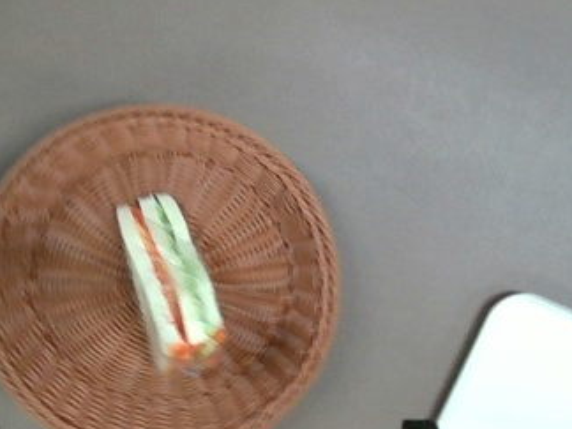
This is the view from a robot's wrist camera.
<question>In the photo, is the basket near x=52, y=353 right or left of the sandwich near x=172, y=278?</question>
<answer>Left</answer>
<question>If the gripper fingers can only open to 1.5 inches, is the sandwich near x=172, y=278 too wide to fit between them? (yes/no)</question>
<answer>Yes</answer>
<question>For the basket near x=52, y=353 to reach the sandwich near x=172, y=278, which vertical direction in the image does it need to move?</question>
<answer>Up</answer>
